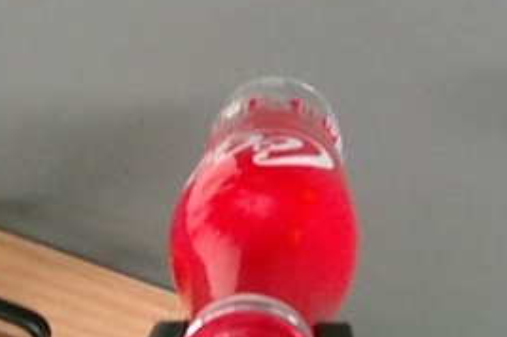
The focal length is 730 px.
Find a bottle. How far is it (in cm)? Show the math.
Pixel: (265, 218)
Edges: (174, 282), (350, 282)
Apparent size = 350 - 174 = 176 px
Actual size ≈ 4.5 cm
Depth = focal length * actual size / apparent size = 730 * 4.5 / 176 = 18.7 cm
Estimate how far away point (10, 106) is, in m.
0.54
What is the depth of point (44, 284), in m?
0.53
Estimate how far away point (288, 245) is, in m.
0.18
